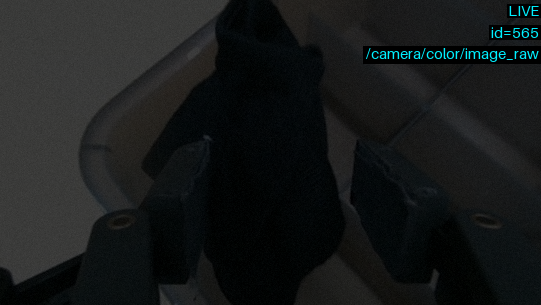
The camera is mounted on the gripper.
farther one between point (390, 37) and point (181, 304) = point (390, 37)
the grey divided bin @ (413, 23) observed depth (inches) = 7.6
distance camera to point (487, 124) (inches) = 7.7
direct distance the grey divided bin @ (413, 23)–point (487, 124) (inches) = 3.0
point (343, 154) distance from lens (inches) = 7.6
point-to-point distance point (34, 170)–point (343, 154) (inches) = 7.6
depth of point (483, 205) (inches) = 6.6
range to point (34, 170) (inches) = 7.5
